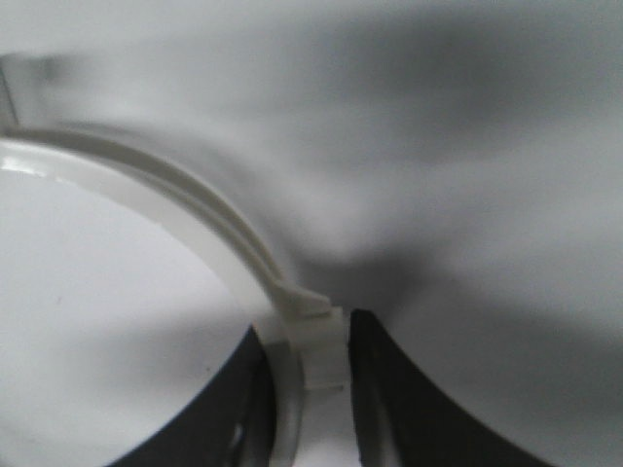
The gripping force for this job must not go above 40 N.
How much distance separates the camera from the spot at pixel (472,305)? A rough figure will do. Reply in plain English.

From the viewpoint of this photo, the spot at pixel (472,305) is 126 mm away.

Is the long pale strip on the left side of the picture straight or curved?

It is curved.

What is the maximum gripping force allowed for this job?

The maximum gripping force allowed is 40 N.

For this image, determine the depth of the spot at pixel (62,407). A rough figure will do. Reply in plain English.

The spot at pixel (62,407) sits 140 mm from the camera.

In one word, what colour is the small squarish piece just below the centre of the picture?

White

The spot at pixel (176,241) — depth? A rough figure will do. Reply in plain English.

The spot at pixel (176,241) has a depth from the camera of 124 mm.

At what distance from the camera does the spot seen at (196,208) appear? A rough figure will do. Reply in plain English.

The distance between the lens and the spot seen at (196,208) is 110 mm.

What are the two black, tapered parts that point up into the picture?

They are the fingers of the gripper.

